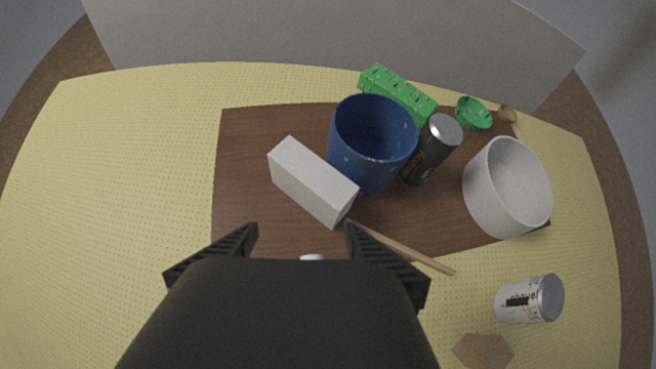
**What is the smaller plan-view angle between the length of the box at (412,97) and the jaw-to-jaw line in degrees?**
approximately 42°

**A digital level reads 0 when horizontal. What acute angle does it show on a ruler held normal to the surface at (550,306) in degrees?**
approximately 90°

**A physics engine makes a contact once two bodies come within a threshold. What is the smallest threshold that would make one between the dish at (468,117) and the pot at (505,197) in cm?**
approximately 5.2 centimetres

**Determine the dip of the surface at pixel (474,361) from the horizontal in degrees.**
approximately 90°

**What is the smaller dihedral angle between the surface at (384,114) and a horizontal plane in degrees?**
approximately 90°

